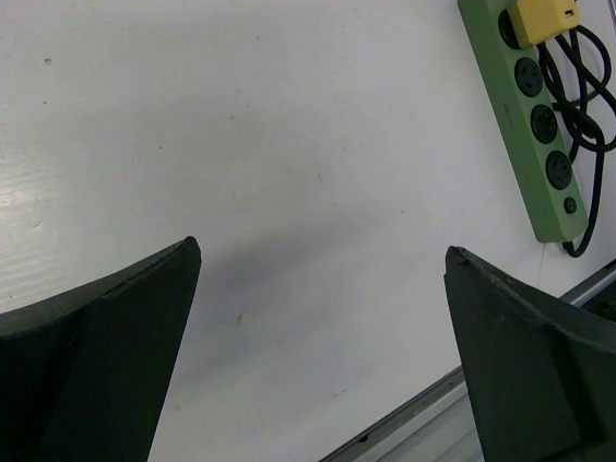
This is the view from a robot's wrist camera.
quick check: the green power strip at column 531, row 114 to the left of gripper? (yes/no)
no
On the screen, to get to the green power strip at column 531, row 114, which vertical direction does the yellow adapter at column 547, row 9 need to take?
down
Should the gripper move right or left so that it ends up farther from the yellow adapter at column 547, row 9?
left
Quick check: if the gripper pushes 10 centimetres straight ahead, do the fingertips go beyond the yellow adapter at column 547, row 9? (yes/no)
no
